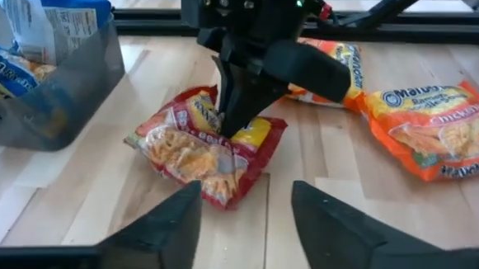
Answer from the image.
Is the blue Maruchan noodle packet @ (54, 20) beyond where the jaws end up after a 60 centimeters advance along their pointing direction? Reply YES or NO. NO
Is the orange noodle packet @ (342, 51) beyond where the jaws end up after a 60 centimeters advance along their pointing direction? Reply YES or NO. NO
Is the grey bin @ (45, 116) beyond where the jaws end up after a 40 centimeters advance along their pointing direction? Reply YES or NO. NO
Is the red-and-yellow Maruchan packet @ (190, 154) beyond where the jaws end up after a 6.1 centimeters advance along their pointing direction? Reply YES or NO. YES
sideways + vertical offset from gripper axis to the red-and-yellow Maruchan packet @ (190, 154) Left 4.1 centimeters; down 3.7 centimeters
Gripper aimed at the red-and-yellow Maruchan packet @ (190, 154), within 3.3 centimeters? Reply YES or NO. NO
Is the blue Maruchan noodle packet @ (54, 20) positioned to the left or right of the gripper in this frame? Left
